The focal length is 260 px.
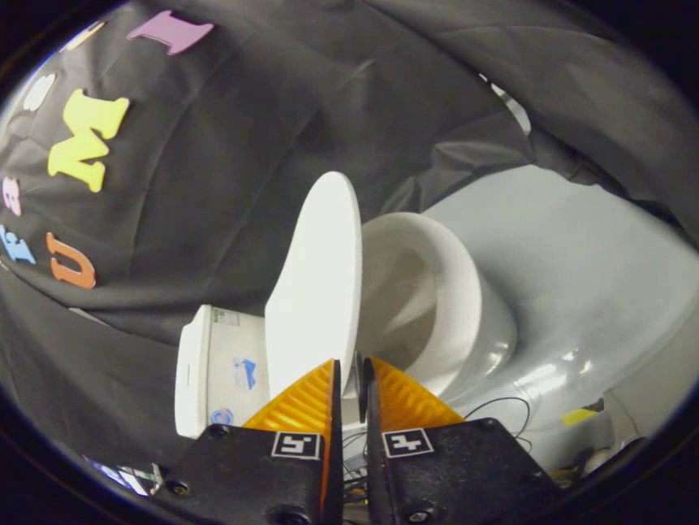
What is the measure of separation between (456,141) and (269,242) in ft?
2.867

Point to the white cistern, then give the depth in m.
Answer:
(214, 371), 0.431 m

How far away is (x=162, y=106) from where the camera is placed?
19.47 inches

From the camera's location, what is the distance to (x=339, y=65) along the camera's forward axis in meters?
0.557

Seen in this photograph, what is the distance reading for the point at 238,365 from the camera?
0.482 metres

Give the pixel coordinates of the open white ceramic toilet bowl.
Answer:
(437, 301)

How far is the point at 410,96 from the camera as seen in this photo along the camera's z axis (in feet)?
2.096

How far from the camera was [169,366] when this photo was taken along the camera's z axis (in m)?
1.110

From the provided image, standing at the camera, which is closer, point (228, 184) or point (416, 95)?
point (416, 95)

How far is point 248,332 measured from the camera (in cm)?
57.1

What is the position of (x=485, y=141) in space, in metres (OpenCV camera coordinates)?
(0.467, -0.474, 0.712)

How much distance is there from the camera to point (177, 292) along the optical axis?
1.110 meters

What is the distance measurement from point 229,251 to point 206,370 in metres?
0.728

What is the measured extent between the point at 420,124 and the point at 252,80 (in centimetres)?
58.3

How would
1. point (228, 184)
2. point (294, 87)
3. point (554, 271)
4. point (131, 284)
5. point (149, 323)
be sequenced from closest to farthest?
1. point (554, 271)
2. point (294, 87)
3. point (228, 184)
4. point (131, 284)
5. point (149, 323)

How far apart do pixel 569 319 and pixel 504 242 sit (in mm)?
327

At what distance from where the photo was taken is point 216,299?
49.02 inches

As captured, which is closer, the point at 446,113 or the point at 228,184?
the point at 446,113

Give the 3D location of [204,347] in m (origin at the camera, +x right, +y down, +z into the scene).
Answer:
(-0.299, 0.203, 0.454)

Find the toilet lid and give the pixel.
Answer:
[317, 286]
